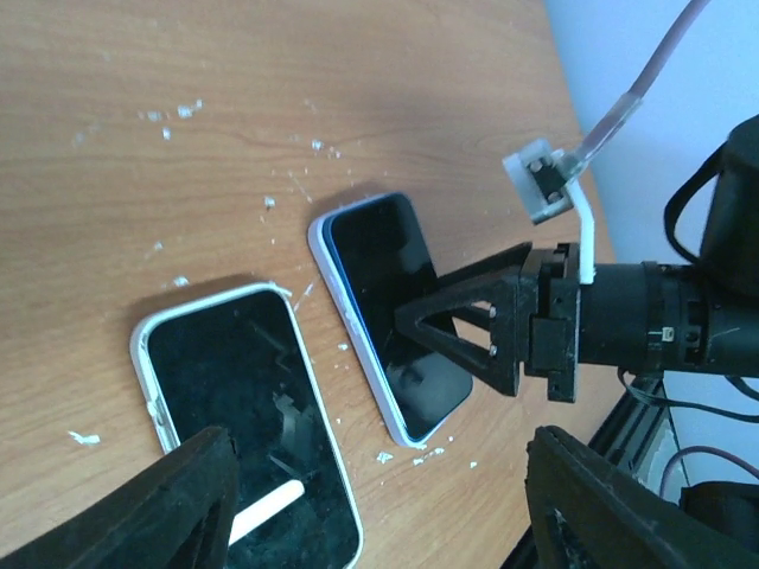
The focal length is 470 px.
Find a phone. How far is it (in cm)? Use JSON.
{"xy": [368, 243], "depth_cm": 28.0}
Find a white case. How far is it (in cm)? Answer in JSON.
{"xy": [138, 346], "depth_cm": 18.2}
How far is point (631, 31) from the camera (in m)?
0.606
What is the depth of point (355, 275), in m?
0.269
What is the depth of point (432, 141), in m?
0.373
